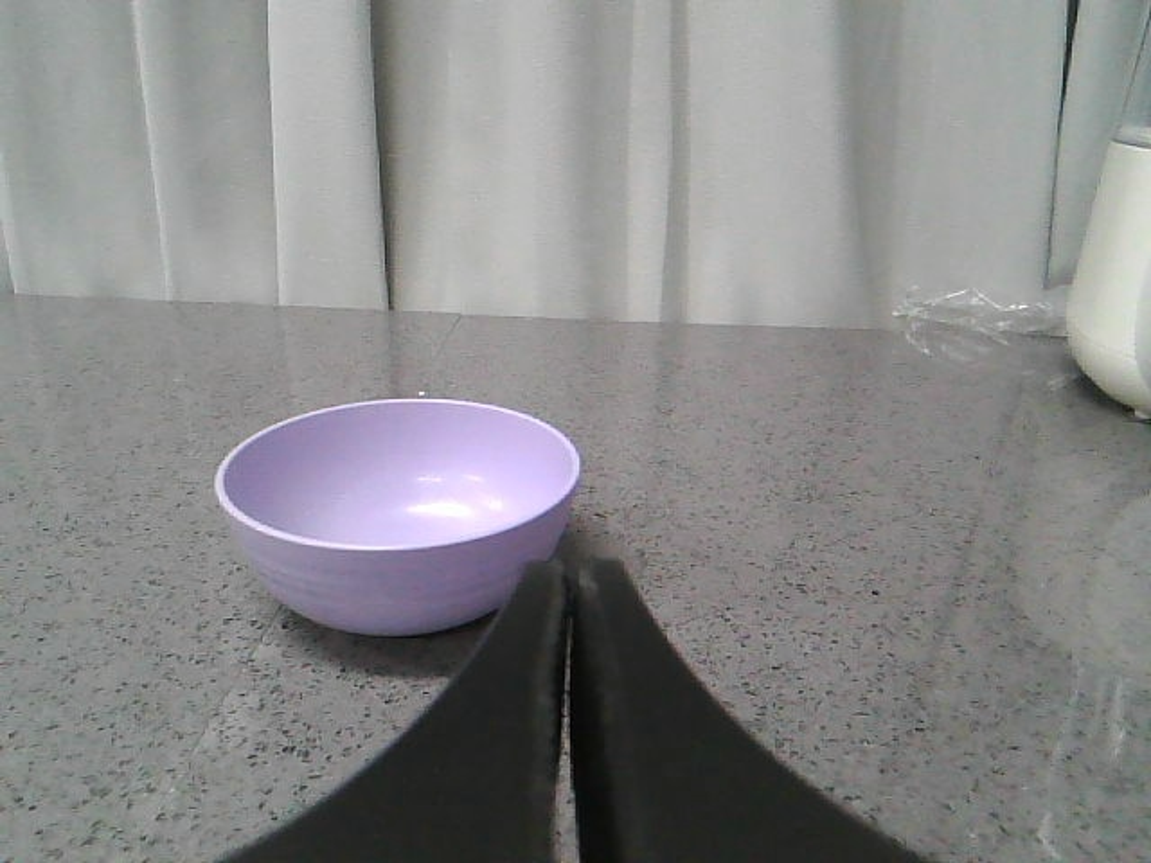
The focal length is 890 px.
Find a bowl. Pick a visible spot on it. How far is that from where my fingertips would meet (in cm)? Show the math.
Where the fingertips would meet: pixel (575, 629), depth ≈ 12.0 cm
Bowl: pixel (398, 511), depth ≈ 38.3 cm
Ahead = object depth - fingertip depth = 38.3 - 12.0 = 26.3 cm
Right of the fingertips ≈ -7.5 cm
Down from the fingertips ≈ 1.5 cm
Straight-line distance = sqrt(ahead^2 + right^2 + down^2) = sqrt(26.3^2 + (-7.5)^2 + 1.5^2) = 27.4 cm
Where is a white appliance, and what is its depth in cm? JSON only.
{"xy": [1115, 270], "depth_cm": 54.9}
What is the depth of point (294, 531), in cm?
35.5
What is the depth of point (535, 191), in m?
0.74
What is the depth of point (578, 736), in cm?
10.1
